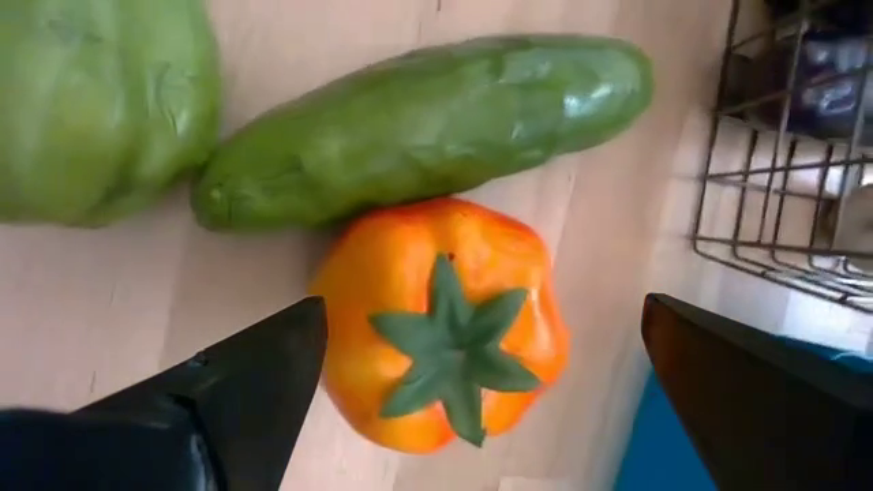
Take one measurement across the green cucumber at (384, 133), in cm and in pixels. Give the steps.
Actual size ≈ 15.9 cm
Endpoints: (197, 181), (651, 67)
Apparent size = √((651 − 197)² + (181 − 67)²) = 468 px
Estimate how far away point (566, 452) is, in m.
0.204
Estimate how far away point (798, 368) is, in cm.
6.9
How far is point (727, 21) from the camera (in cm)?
20.7
